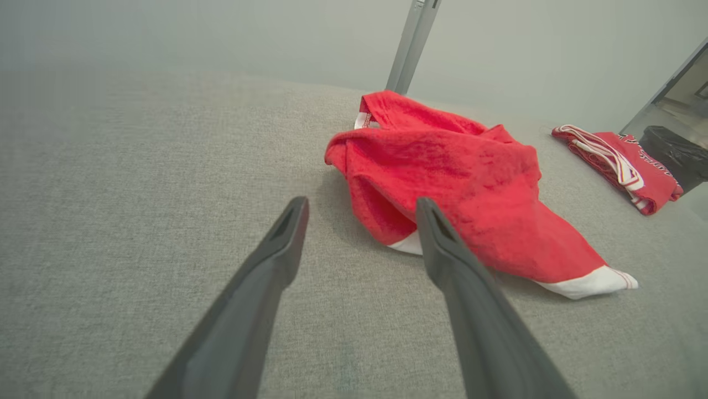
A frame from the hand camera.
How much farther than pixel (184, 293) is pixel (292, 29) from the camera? Measured from the camera, pixel (292, 29) sits behind pixel (184, 293) by 45.3 centimetres.
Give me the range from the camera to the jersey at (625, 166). The range from the camera to the jersey at (625, 166) is 38.5 centimetres.
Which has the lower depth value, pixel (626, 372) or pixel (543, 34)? Of pixel (626, 372) and pixel (543, 34), nearest the camera position is pixel (626, 372).
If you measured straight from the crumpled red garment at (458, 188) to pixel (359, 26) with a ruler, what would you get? As the crow flies, the crumpled red garment at (458, 188) to pixel (359, 26) is 59.8 centimetres.
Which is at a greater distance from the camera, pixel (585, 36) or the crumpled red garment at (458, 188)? From the camera's viewpoint, the farther of pixel (585, 36) and the crumpled red garment at (458, 188) is pixel (585, 36).
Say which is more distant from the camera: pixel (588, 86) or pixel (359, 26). Comparing how far pixel (588, 86) and pixel (359, 26) are from the camera, the farther is pixel (588, 86).
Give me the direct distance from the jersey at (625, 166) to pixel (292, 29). A string stretched from the jersey at (625, 166) to pixel (292, 29) would measure 67.7 centimetres.
